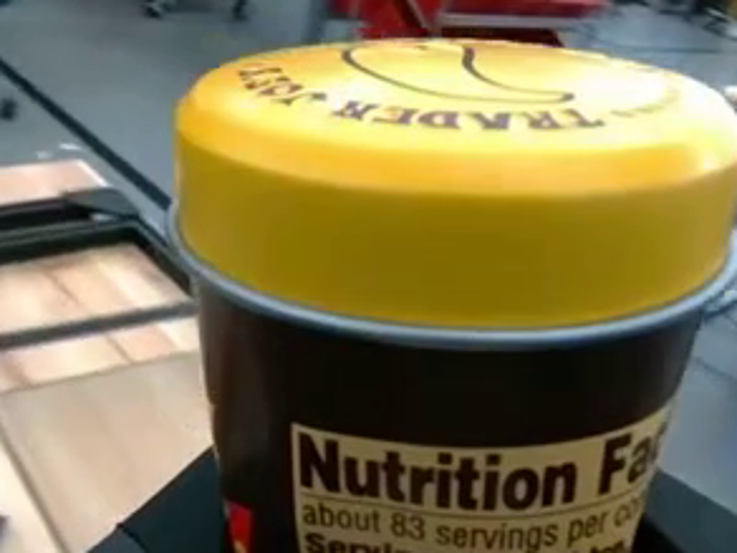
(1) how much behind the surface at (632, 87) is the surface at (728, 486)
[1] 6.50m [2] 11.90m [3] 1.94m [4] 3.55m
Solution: [3] 1.94m
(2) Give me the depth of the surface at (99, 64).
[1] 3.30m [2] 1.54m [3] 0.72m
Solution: [1] 3.30m
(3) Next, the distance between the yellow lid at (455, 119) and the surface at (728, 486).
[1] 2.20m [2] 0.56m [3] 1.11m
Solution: [1] 2.20m
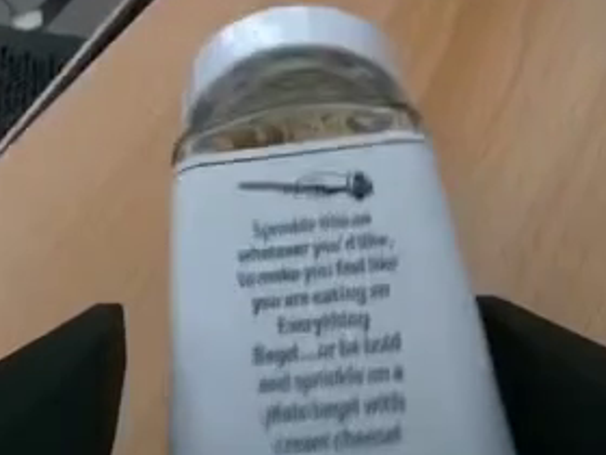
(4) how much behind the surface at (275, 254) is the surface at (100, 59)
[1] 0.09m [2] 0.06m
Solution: [1] 0.09m
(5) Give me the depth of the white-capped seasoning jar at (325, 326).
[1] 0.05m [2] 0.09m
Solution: [2] 0.09m
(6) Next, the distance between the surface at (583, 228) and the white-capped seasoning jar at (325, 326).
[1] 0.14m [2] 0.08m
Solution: [2] 0.08m
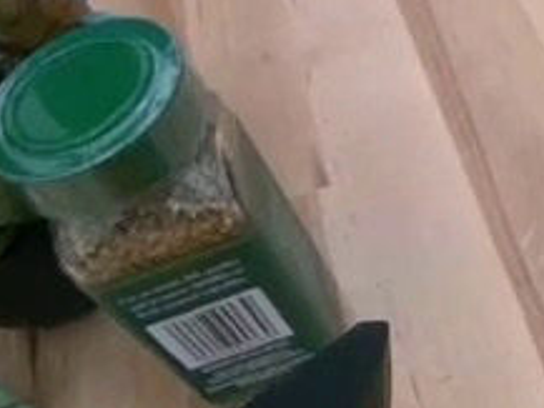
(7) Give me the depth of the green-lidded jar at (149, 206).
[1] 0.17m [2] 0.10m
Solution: [1] 0.17m
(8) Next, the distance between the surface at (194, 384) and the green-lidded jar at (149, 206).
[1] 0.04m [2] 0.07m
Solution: [2] 0.07m
